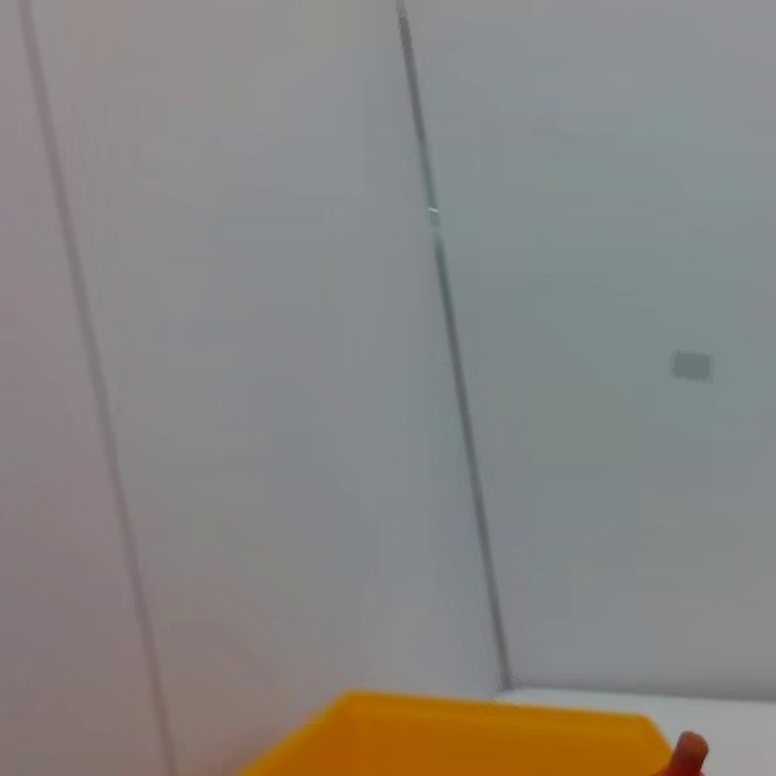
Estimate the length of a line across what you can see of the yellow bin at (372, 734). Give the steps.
Real span ~ 19.3 cm
Edges: (293, 733), (660, 733)
Apparent span = 660 - 293 = 367 px
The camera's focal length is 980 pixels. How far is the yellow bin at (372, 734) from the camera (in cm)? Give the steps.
Distance = focal length * real span / apparent span = 980 * 19.3 / 367 = 51.5 cm
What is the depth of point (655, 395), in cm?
79.6
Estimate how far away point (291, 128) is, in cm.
68.4
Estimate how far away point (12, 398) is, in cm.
45.8
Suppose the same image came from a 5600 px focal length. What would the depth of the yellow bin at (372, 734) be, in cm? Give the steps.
Distance = focal length * real span / apparent span = 5600 * 19.3 / 367 = 294.5 cm
